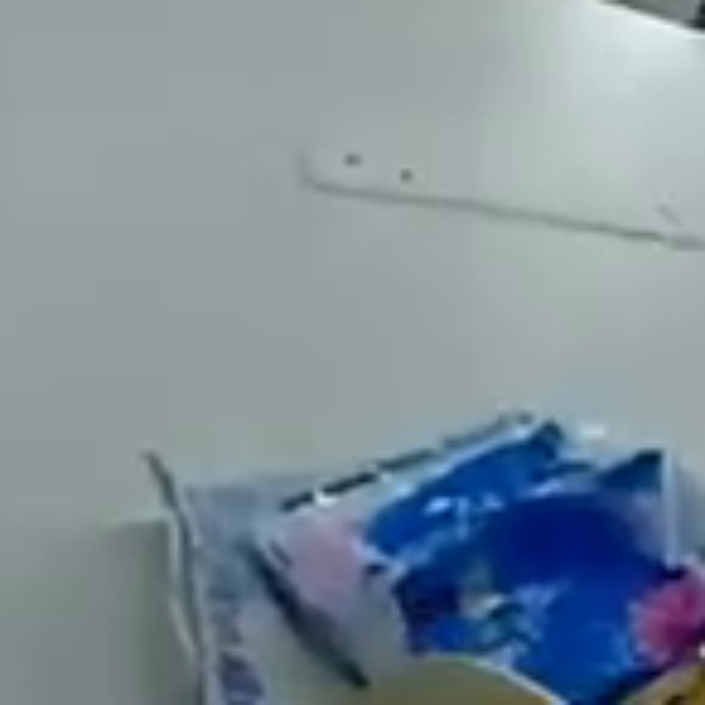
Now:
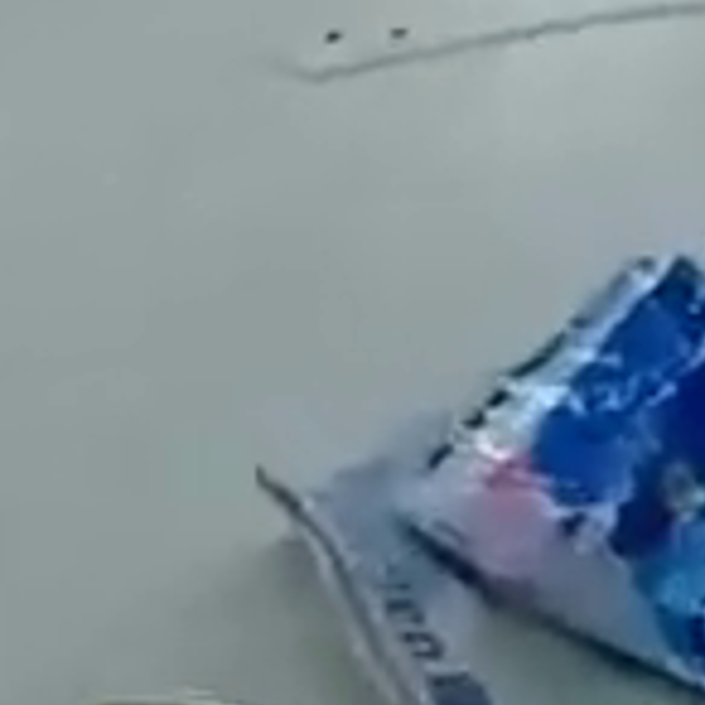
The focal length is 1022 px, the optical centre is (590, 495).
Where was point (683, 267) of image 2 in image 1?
[551, 431]
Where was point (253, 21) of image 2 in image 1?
[292, 121]
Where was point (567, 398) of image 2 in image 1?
[414, 494]
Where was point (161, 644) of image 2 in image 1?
[25, 560]
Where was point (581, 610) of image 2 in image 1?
[359, 649]
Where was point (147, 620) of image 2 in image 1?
[21, 538]
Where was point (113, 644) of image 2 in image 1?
out of view
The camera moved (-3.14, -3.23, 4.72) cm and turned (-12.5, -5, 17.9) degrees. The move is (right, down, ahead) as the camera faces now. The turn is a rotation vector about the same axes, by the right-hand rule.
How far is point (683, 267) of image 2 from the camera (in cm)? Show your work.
Match in image 1: (551, 431)
Lens distortion: small
With the camera's turn undone = (551, 431) rotated by (12.5, 5, -17.9) degrees = (585, 206)
Disparity in x = 585 - 683 = -98 px
Pixels from centre = 585 - 590 = -5 px
Depth = (focal length * move right - pixels from centre * move ahead) / disparity = (1022 * (-3.14) - (-5) * 4.72) / (-98) = (-3209.08 - (-23.6)) / (-98) = -3185.48 / (-98) = 32.5 cm
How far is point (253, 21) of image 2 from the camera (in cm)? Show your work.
Match in image 1: (292, 121)
Lens distortion: too large to triangulate
Estimated depth ~ 47.6 cm
